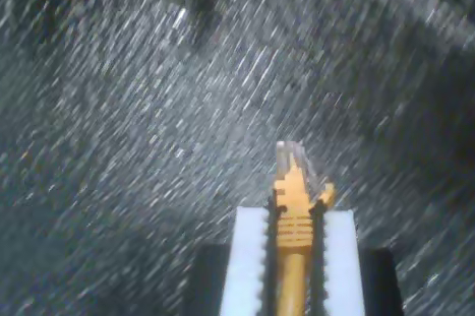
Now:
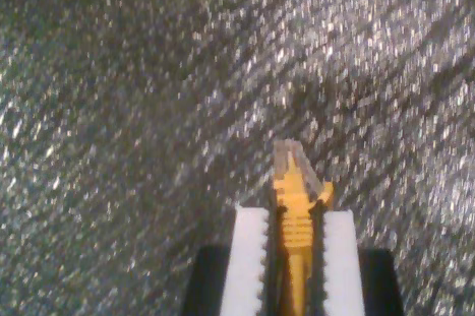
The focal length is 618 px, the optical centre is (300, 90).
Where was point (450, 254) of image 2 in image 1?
out of view
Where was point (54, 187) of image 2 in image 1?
out of view
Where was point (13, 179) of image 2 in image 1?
out of view
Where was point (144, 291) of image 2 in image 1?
out of view
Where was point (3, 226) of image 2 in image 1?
out of view
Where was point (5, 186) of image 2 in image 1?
out of view
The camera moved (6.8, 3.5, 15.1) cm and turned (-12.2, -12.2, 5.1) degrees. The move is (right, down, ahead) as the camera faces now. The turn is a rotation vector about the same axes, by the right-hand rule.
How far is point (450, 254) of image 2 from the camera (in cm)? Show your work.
Match in image 1: out of view, so can't triangulate
Estimated depth ≈ 22.8 cm
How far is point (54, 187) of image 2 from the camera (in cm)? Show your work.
Match in image 1: out of view, so can't triangulate
Estimated depth ≈ 25.6 cm
